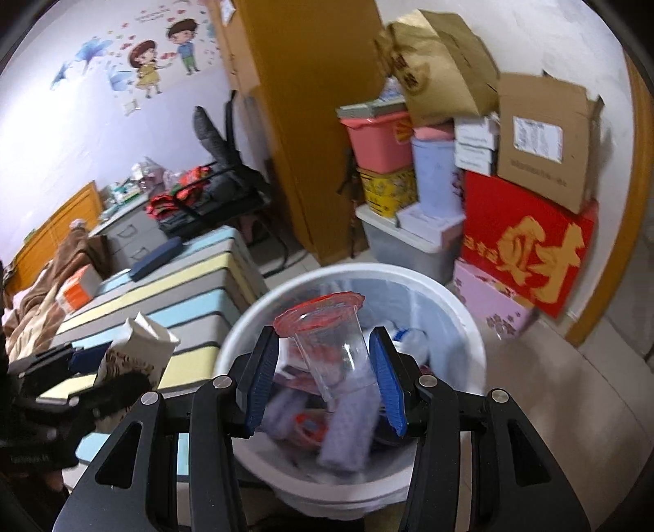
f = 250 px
1. Give me the range from the camera to the white bin at x=470, y=323.
Options: 0.095m | 0.049m | 0.184m | 0.026m
0.184m
2. The spot at pixel x=508, y=374 or the spot at pixel x=229, y=180, which one's closer?
Options: the spot at pixel x=508, y=374 | the spot at pixel x=229, y=180
the spot at pixel x=508, y=374
3. The spot at pixel x=298, y=379 vs the spot at pixel x=470, y=164, which is nearer the lens?
Options: the spot at pixel x=470, y=164 | the spot at pixel x=298, y=379
the spot at pixel x=298, y=379
4. Determine whether the spot at pixel x=422, y=348 or the spot at pixel x=233, y=245 is closer to the camera.
Options: the spot at pixel x=233, y=245 | the spot at pixel x=422, y=348
the spot at pixel x=422, y=348
